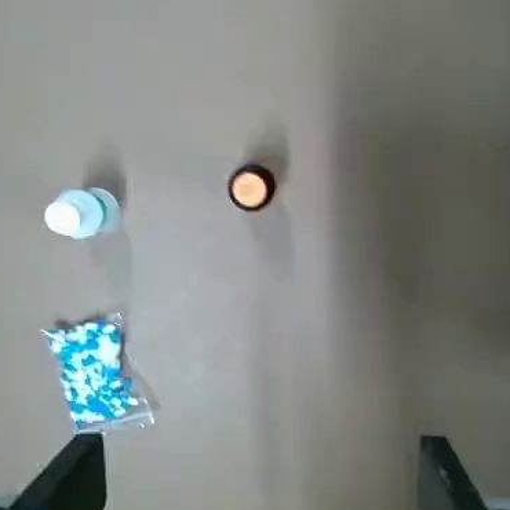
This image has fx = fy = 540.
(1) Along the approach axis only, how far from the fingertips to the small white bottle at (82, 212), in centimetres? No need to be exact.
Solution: Roughly 34 centimetres
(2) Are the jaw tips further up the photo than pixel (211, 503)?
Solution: Yes
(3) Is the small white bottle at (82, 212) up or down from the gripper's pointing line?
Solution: Up
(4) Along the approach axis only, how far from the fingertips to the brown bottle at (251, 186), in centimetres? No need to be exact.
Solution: Roughly 34 centimetres
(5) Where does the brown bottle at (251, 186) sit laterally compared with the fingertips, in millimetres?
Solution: Left 35 millimetres
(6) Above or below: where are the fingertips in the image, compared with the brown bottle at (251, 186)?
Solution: Below
